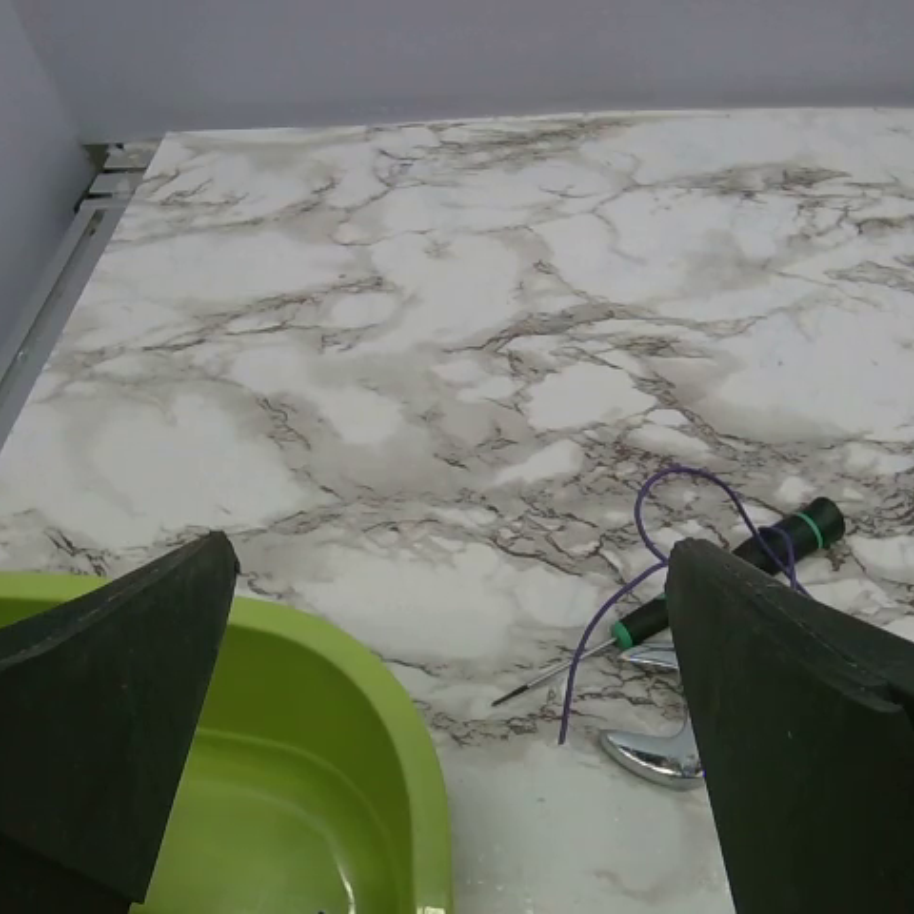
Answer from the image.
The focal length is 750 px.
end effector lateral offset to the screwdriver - 0.129 m to the right
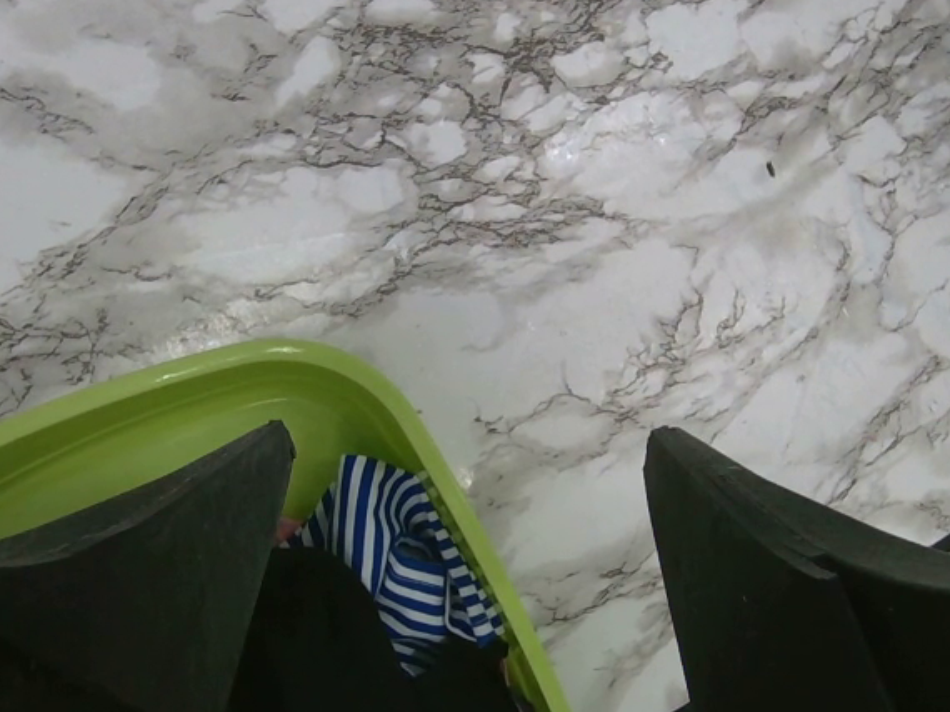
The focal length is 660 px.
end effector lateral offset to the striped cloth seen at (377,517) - 0.049 m to the left
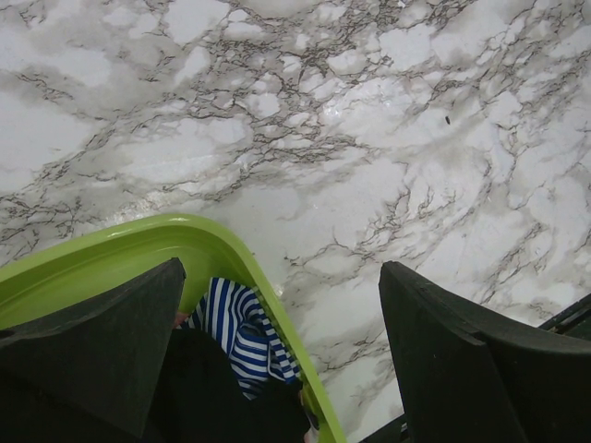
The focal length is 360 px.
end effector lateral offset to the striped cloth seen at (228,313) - 0.051 m to the left
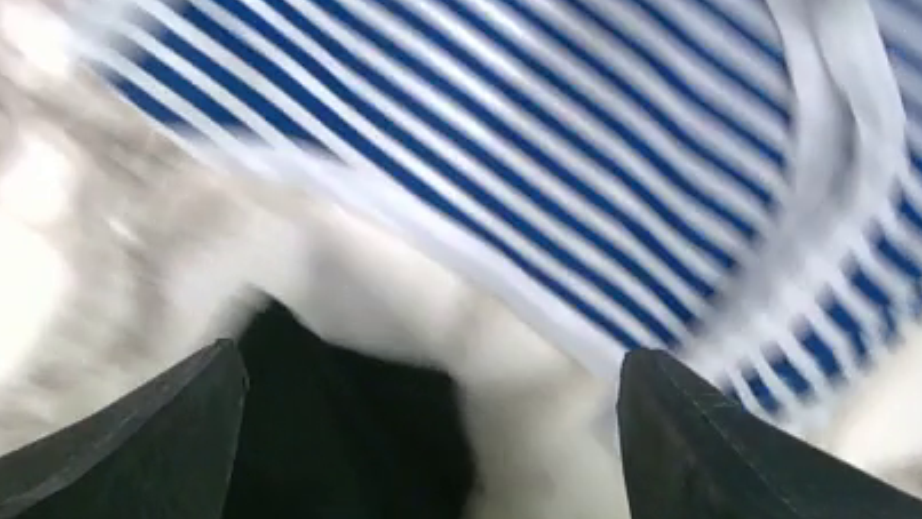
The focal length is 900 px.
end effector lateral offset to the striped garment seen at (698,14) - 0.061 m to the right
